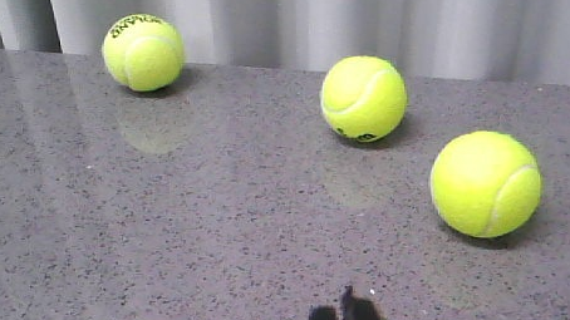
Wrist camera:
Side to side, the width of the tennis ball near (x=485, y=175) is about 64 mm.
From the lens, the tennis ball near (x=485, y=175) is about 361 mm away.
